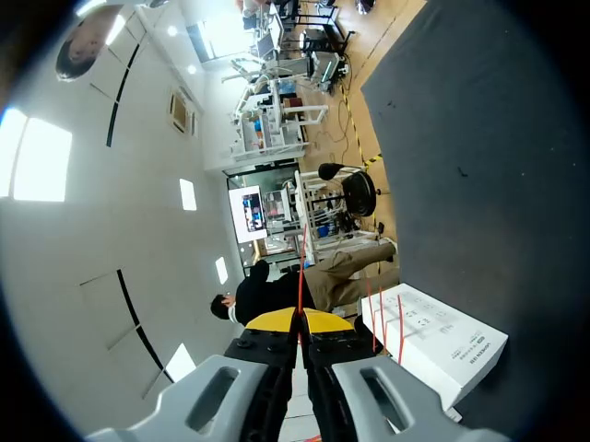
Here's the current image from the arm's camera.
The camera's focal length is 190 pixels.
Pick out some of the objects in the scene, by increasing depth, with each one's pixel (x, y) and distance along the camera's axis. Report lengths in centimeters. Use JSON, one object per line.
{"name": "black office chair", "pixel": [359, 193], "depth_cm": 129.0}
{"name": "white metal workbench", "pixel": [302, 203], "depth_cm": 179.5}
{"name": "wall-mounted display screen", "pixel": [248, 216], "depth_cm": 212.6}

